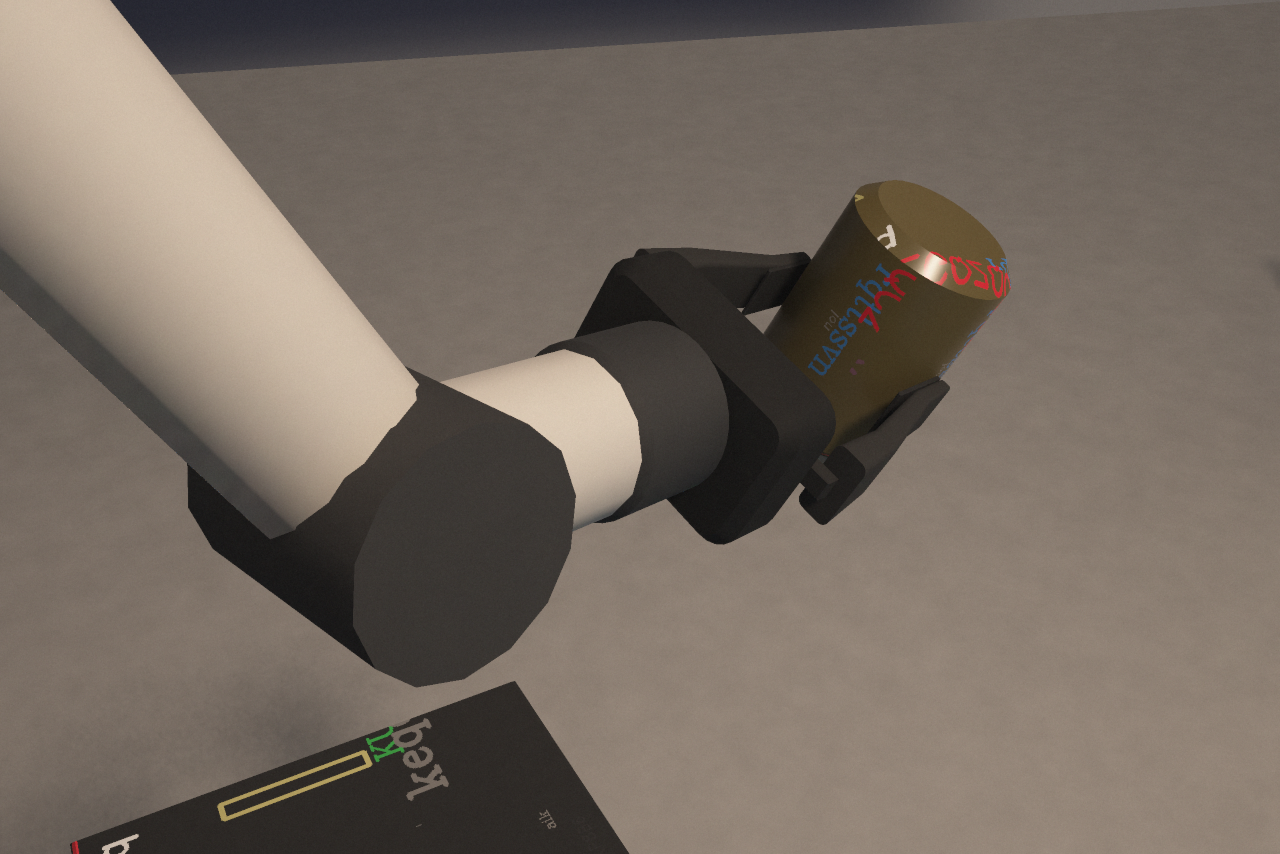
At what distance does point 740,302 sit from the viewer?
0.47 m

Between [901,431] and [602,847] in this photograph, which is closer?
[602,847]

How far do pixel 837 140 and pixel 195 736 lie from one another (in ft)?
7.79

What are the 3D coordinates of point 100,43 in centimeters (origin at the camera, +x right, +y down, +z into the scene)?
(-9.1, -6.5, 20.9)

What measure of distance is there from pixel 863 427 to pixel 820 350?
3.5 centimetres

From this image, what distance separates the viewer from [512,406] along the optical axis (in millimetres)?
312

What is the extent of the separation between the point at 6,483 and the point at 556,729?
3.411 ft

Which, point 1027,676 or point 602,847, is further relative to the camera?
point 1027,676

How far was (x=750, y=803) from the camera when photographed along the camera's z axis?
49.58 inches

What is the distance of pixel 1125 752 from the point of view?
1299 mm

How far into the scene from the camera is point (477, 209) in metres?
2.88

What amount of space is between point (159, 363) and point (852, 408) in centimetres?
27.8

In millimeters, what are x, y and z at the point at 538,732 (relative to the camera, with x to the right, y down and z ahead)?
(-16, 47, 191)

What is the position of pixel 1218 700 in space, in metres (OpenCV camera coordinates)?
(0.636, 0.301, 1.361)

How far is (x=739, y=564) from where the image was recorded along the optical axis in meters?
1.62

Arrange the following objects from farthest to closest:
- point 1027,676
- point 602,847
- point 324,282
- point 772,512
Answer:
point 1027,676 > point 772,512 > point 324,282 > point 602,847

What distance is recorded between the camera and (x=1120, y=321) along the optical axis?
220.8cm

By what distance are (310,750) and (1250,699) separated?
3.387ft

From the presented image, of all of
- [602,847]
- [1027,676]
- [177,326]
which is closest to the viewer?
[602,847]

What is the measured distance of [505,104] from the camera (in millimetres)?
3683

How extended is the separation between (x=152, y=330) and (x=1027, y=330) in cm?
211.7

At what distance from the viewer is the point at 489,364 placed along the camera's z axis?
7.101 feet

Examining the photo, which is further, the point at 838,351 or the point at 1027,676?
the point at 1027,676
